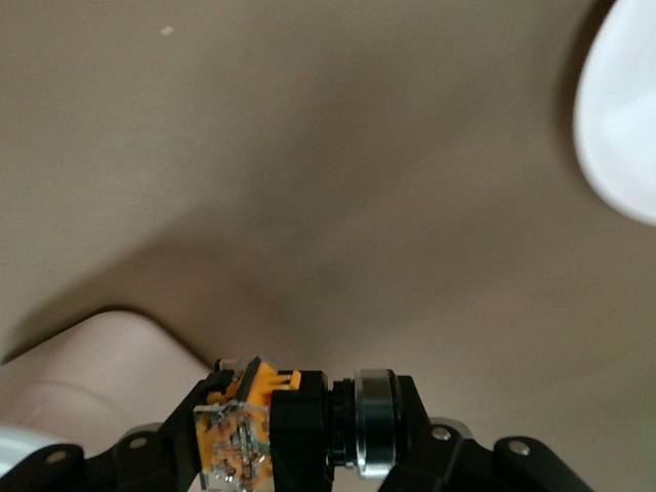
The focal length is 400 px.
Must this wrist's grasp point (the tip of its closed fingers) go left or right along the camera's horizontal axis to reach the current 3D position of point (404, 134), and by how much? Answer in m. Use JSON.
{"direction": "right", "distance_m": 0.057}

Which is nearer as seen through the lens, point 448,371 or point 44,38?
point 44,38

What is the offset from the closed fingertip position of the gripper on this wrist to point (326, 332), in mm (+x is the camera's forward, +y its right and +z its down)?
(192, 7, 17)

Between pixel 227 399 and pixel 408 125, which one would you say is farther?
pixel 408 125

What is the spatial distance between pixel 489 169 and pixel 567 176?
0.049m

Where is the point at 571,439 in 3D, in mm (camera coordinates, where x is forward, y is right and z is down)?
(407, 250, 199)

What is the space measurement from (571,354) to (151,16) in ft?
1.310

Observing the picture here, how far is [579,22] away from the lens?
0.204 metres

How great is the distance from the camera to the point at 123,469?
98mm

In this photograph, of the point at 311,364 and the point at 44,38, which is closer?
the point at 44,38

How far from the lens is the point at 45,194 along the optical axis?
303mm

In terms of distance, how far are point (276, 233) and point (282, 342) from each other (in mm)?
122

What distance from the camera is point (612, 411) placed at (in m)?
0.376

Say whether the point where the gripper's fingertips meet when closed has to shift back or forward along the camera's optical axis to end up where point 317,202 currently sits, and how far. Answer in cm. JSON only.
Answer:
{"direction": "forward", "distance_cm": 11.8}

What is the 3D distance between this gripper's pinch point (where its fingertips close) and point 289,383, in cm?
3.1

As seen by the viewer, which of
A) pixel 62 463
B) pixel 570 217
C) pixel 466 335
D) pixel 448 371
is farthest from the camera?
pixel 448 371

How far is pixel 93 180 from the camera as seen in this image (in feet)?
0.957

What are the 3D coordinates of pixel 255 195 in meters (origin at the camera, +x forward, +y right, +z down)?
(0.284, -0.053, -0.037)

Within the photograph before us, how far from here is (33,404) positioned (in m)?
0.266

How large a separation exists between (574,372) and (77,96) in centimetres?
44.8

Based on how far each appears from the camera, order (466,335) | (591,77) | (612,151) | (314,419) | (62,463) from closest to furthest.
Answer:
(62,463) → (314,419) → (591,77) → (612,151) → (466,335)

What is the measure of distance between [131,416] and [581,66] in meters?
0.382

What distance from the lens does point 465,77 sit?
22.6 centimetres

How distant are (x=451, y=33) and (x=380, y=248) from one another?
0.147 m

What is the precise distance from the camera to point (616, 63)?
8.20 inches

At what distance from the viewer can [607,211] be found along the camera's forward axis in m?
0.261

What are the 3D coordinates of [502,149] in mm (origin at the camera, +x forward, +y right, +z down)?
(246, 108, -61)
